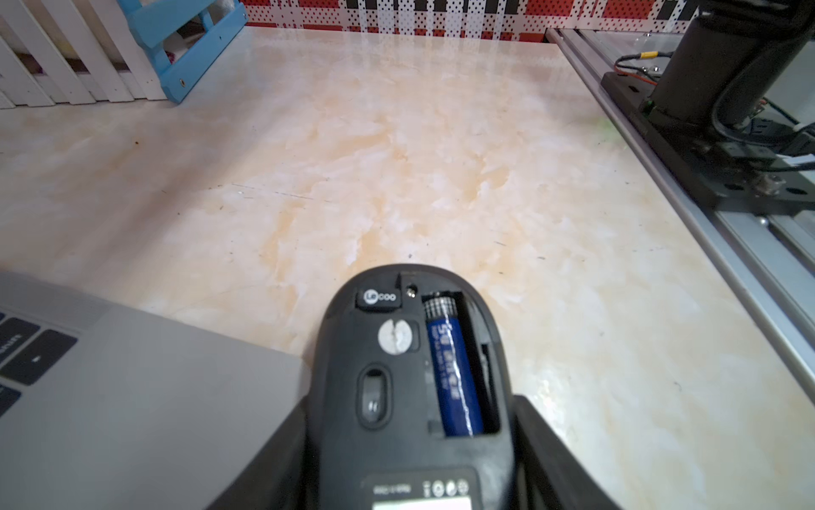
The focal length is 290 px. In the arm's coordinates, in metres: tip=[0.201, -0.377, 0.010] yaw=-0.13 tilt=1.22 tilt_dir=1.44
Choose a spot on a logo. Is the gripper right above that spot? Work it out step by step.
Logo: pixel (372, 296)
Where the gripper would land: (412, 414)
Offset right in the picture ≈ -0.012 m
Offset up in the picture ≈ 0.025 m
Picture right, in the arm's axes = (cos(yaw), sin(yaw)) = (cos(-0.13), sin(-0.13)) = (0.992, -0.130)
Picture up, in the arm's axes = (-sin(yaw), cos(yaw)) = (0.130, 0.992)
Move = offset right × picture right + offset up × picture up = -0.012 × (0.992, -0.130) + 0.025 × (0.130, 0.992) = (-0.009, 0.026) m
Goal = tip + move = (0.201, -0.377) + (-0.009, 0.026) = (0.192, -0.351) m
Length of the move = √((-0.009)² + 0.026²) = 0.028 m
Lined up (within 0.02 m)? 0.028 ≥ 0.02, so no
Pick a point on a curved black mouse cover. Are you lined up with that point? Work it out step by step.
Curved black mouse cover: pixel (386, 457)
Where the gripper would land: (412, 414)
Offset right in the picture ≈ -0.006 m
Offset up in the picture ≈ -0.015 m
Picture right, in the arm's axes = (cos(yaw), sin(yaw)) = (cos(-0.13), sin(-0.13)) = (0.992, -0.130)
Picture up, in the arm's axes = (-sin(yaw), cos(yaw)) = (0.130, 0.992)
Move = offset right × picture right + offset up × picture up = -0.006 × (0.992, -0.130) + (-0.015) × (0.130, 0.992) = (-0.008, -0.014) m
Goal = tip + move = (0.201, -0.377) + (-0.008, -0.014) = (0.193, -0.391) m
Length of the move = √((-0.008)² + (-0.014)²) = 0.016 m
Lined up (within 0.02 m)? 0.016 < 0.02, so yes
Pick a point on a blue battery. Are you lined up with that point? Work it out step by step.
Blue battery: pixel (459, 408)
Where the gripper would land: (412, 414)
Offset right in the picture ≈ 0.014 m
Offset up in the picture ≈ -0.004 m
Picture right, in the arm's axes = (cos(yaw), sin(yaw)) = (cos(-0.13), sin(-0.13)) = (0.992, -0.130)
Picture up, in the arm's axes = (-sin(yaw), cos(yaw)) = (0.130, 0.992)
Move = offset right × picture right + offset up × picture up = 0.014 × (0.992, -0.130) + (-0.004) × (0.130, 0.992) = (0.013, -0.006) m
Goal = tip + move = (0.201, -0.377) + (0.013, -0.006) = (0.214, -0.383) m
Length of the move = √(0.013² + (-0.006)²) = 0.014 m
Lined up (within 0.02 m)? 0.014 < 0.02, so yes
